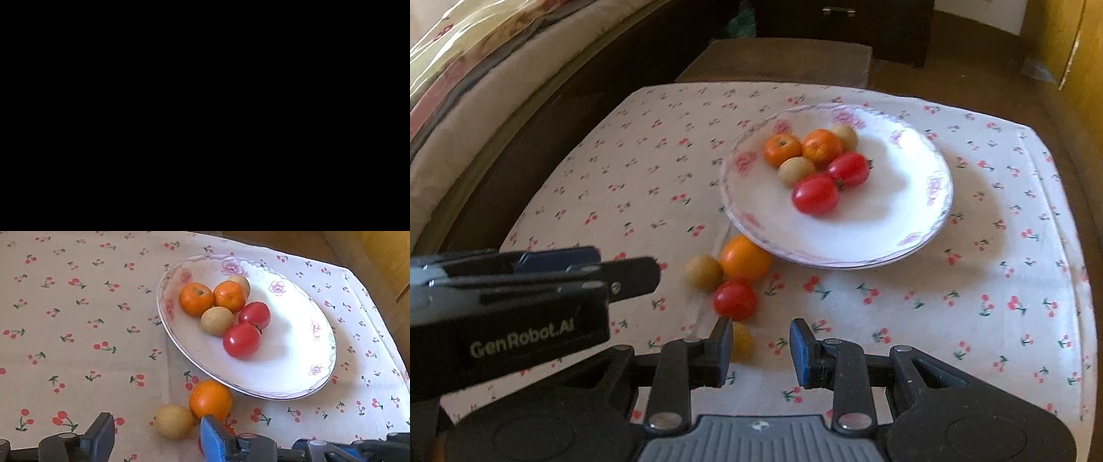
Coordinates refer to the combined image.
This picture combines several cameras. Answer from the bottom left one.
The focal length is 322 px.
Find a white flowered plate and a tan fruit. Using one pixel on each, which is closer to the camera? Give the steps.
White flowered plate: pixel (298, 366), depth ~ 29.2 cm
Tan fruit: pixel (174, 421), depth ~ 22.2 cm
Comparison: 22.2 < 29.2
Closer: tan fruit
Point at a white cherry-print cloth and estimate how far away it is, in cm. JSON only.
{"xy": [11, 336], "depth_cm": 25.5}
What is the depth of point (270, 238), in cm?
98.5
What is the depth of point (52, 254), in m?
0.34
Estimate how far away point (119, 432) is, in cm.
22.8
